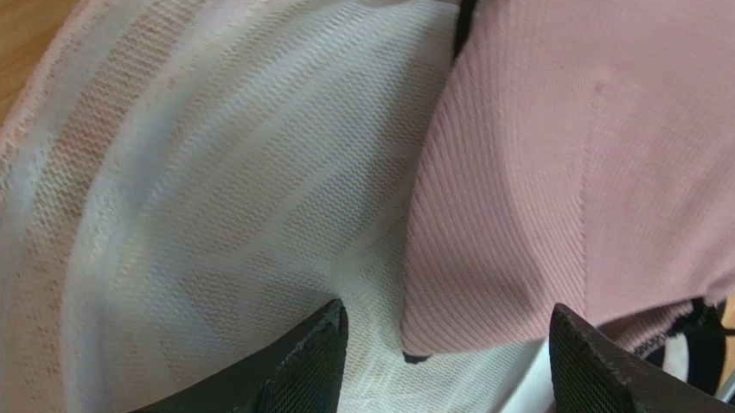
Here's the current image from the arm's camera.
Report the point-to-point distance between pixel (18, 109) and pixel (360, 91). [millimetres] Roughly is fine. Just the number.
63
What's the camera's distance to pixel (173, 98)? [millimetres] Roughly is fine. Just the number.
111
What depth would a depth sensor at the camera report for pixel (625, 247)? [millimetres] Roughly is fine. Just the number.
164
What distance is pixel (529, 6) from the camera at? [millimetres] Roughly is fine. Just the number.
132
I'd like the distance from the camera to pixel (360, 91). [millimetres] Roughly is fine. Just the number.
129
which one closer to camera, pixel (13, 126) or pixel (246, 188)?
pixel (13, 126)
